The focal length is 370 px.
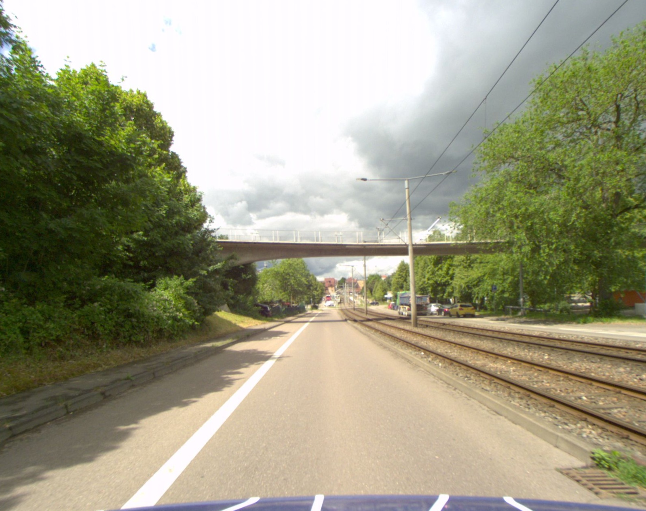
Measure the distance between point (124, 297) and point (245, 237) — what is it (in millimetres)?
28199

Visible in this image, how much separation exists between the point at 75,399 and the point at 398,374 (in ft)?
22.1

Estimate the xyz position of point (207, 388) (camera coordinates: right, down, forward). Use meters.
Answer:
(-2.52, 2.89, 7.68)

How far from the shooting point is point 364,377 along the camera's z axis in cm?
841

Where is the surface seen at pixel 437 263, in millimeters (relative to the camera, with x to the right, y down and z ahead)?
(16999, 1338, 55413)

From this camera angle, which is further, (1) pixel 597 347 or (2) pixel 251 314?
(2) pixel 251 314

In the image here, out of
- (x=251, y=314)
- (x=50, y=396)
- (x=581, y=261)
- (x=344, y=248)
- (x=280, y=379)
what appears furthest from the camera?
(x=251, y=314)

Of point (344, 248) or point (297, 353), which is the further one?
point (344, 248)

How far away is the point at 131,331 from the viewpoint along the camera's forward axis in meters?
11.4

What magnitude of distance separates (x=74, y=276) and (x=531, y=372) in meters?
11.2

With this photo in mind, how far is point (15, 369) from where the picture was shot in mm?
7196

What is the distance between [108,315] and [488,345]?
42.4 ft

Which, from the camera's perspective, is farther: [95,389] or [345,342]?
[345,342]

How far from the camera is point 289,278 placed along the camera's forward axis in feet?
170

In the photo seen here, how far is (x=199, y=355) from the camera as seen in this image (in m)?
12.1

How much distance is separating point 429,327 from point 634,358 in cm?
1473

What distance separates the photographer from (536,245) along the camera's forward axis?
27967mm

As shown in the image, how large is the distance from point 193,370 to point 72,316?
355 cm

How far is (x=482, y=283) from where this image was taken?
42.4 meters

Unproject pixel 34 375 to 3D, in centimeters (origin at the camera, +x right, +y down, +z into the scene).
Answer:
(-608, 252, 741)

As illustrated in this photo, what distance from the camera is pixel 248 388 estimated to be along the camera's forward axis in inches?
295

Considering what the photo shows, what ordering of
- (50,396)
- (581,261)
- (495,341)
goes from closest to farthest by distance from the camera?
(50,396) → (495,341) → (581,261)

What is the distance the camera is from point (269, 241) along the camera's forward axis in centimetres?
3528
